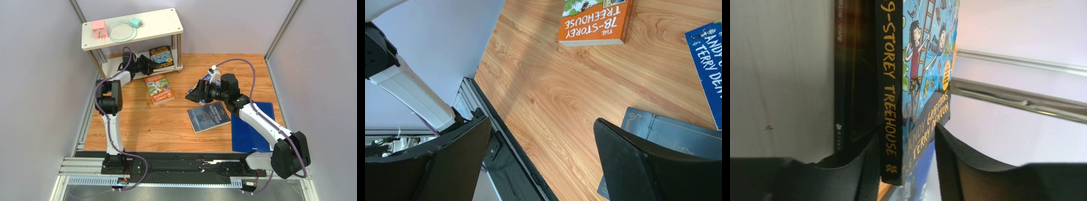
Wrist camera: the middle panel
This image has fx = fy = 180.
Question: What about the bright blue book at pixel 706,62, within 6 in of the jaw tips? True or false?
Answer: False

